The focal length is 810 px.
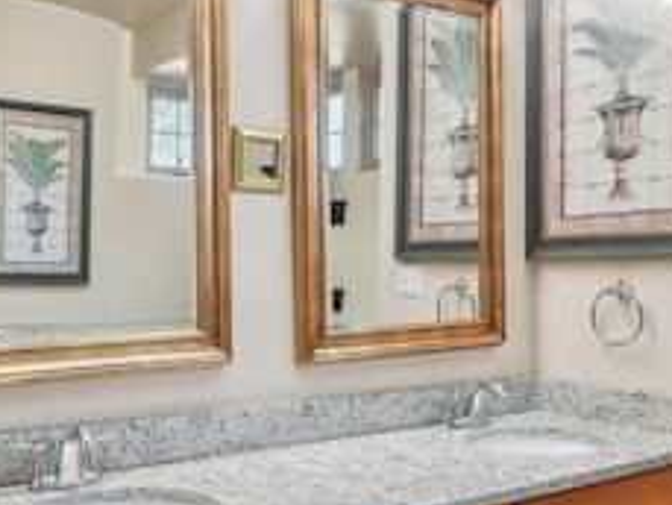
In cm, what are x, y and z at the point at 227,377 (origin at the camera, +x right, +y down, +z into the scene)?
(-26, 29, 185)

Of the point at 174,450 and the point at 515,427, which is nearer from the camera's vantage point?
the point at 174,450

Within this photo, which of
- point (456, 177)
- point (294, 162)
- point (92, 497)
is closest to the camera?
point (92, 497)

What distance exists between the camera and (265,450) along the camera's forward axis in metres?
1.87

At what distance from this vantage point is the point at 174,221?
1772 mm

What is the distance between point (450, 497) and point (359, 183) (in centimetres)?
85

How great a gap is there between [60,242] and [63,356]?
0.78 feet

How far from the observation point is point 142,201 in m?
1.74

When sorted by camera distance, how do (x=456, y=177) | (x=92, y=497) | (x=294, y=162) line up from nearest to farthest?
(x=92, y=497) → (x=294, y=162) → (x=456, y=177)

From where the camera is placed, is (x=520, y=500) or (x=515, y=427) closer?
(x=520, y=500)

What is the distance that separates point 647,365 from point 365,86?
106 cm

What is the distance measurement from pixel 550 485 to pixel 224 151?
986mm

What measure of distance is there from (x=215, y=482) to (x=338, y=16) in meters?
1.17

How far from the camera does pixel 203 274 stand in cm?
180

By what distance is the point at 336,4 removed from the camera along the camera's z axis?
205cm

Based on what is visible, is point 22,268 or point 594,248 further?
point 594,248

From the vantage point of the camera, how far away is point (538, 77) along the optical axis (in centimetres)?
247

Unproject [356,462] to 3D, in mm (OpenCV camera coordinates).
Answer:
(37, 466, 1804)

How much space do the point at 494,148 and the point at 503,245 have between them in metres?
0.28

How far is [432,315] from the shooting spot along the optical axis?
2.26 m

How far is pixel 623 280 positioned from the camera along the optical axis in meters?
2.31

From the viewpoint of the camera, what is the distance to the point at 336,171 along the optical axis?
6.67 feet

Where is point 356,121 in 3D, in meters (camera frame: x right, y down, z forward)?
(0.04, -0.33, 2.09)
